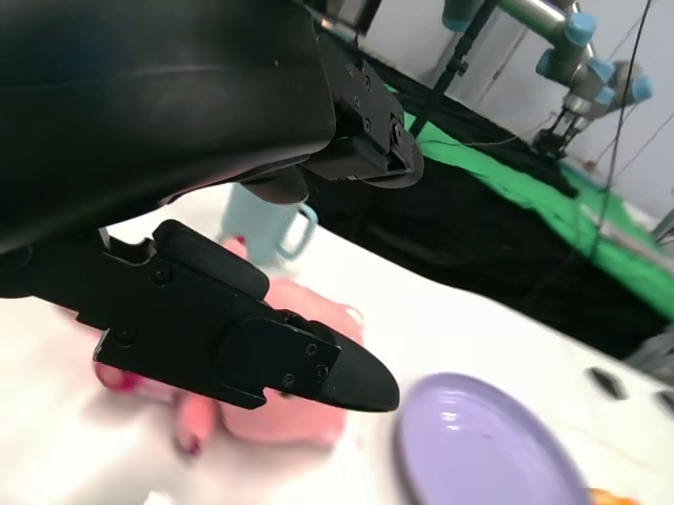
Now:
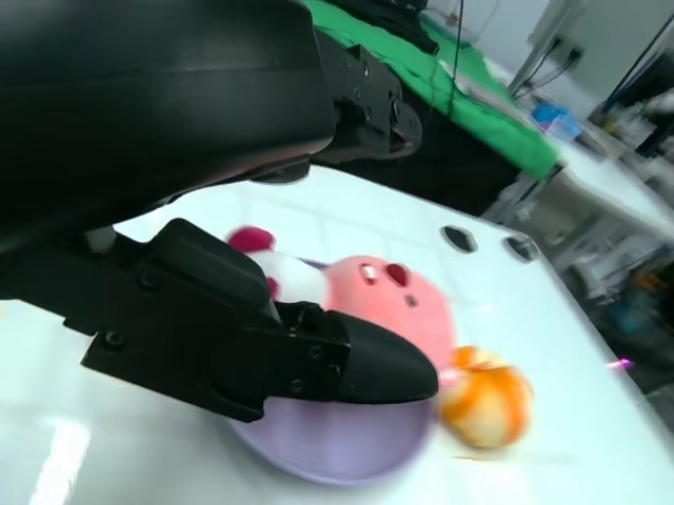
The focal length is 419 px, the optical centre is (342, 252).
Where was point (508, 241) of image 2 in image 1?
[661, 395]
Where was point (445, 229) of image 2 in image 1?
[592, 372]
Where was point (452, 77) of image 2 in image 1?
[597, 223]
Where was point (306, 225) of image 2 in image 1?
[461, 347]
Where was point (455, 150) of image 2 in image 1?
[596, 292]
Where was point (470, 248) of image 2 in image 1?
[618, 396]
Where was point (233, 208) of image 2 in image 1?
[402, 322]
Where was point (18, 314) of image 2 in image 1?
hidden
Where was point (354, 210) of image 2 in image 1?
[501, 339]
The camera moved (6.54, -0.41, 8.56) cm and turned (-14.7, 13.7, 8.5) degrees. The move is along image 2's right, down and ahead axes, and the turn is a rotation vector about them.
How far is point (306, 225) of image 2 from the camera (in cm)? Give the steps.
Match in image 1: (461, 347)
Lens distortion: small
Corrected for the turn = (461, 347) rotated by (14.7, -13.7, -8.5) degrees = (360, 226)
Parallax in x = 360 - 306 = 54 px
Pixels from centre = 360 - 342 = 18 px
Depth = (focal length × move right - pixels from centre × move ahead) / parallax = (419 × 6.54 - 18 × 8.56) / 54 = (2740.26 - 154.08) / 54 = 2586.18 / 54 = 47.9 cm
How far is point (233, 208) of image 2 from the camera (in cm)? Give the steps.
Match in image 1: (402, 322)
Lens distortion: small
Corrected for the turn = (402, 322) rotated by (14.7, -13.7, -8.5) degrees = (303, 211)
Parallax in x = 303 - 233 = 70 px
Pixels from centre = 303 - 342 = -39 px
Depth = (focal length × move right - pixels from centre × move ahead) / parallax = (419 × 6.54 - (-39) × 8.56) / 70 = (2740.26 - (-333.84)) / 70 = 3074.1 / 70 = 43.9 cm
